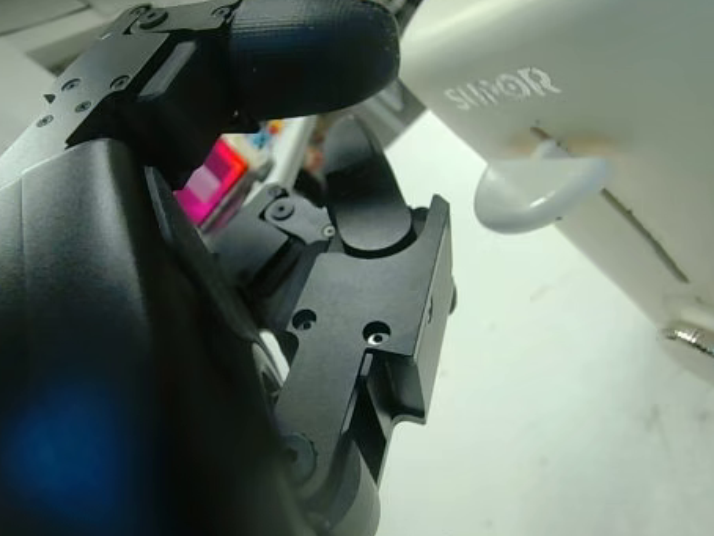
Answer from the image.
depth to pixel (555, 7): 86 mm
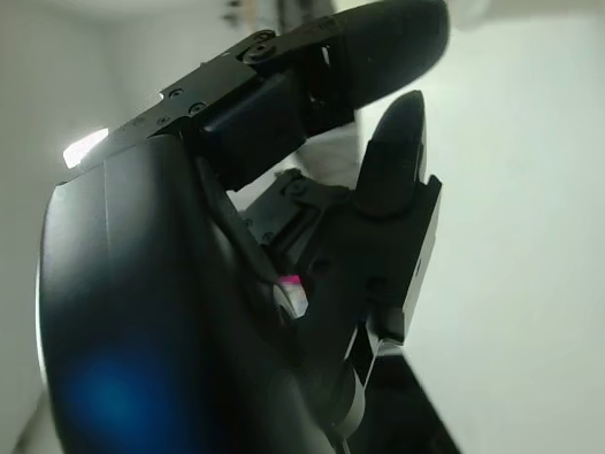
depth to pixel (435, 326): 554 mm
